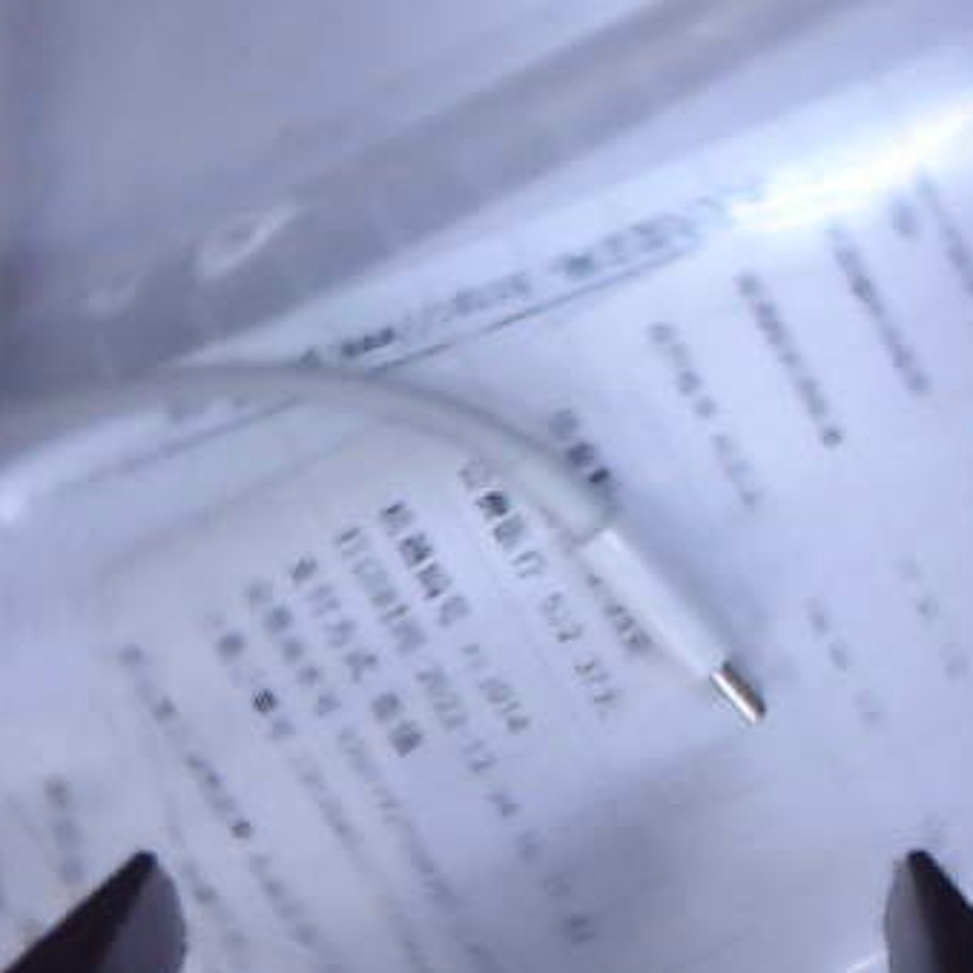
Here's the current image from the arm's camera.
Input: The printed paper sheet at pixel 925,541: how far in front of the fingers, along the direction the hand points?
Output: 5.0cm
Input: How far is the printed paper sheet at pixel 925,541 laterally from where the fingertips are?
Output: Right by 3.7cm
